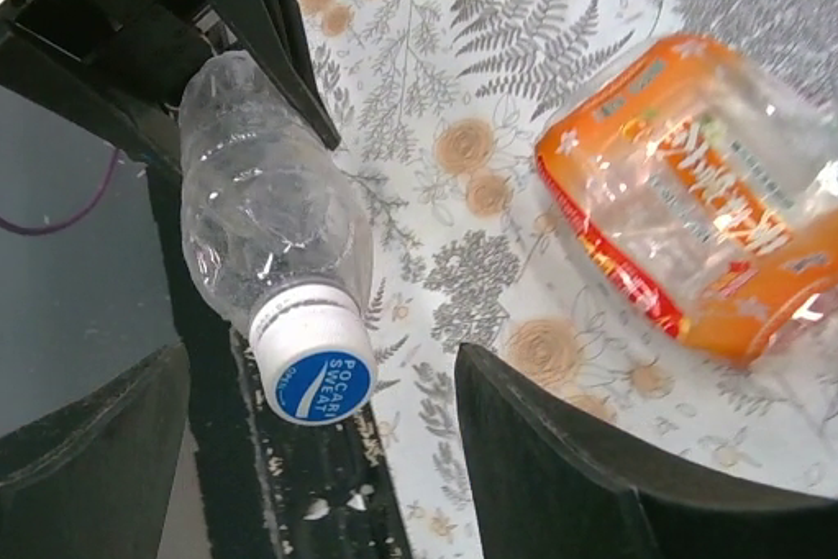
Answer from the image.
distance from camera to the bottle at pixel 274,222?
about 185 millimeters
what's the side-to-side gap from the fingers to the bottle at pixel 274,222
left by 14 millimeters
